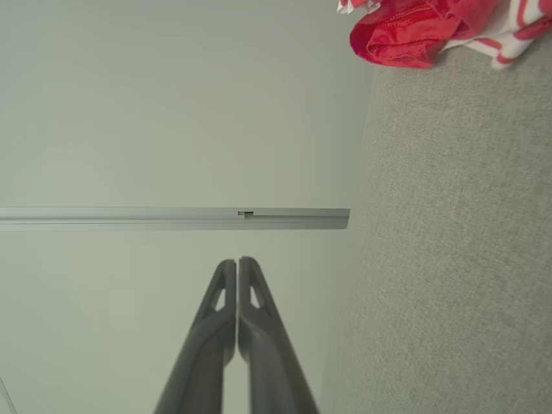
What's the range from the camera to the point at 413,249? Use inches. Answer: 10.0 in
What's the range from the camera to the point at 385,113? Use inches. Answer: 13.2 in
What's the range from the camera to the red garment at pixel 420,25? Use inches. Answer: 9.4 in
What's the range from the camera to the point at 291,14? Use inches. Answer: 24.5 in
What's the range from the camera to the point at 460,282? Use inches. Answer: 7.8 in
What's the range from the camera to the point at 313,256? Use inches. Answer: 31.7 in
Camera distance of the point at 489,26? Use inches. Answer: 7.0 in
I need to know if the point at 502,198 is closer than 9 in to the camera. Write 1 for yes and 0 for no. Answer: 1
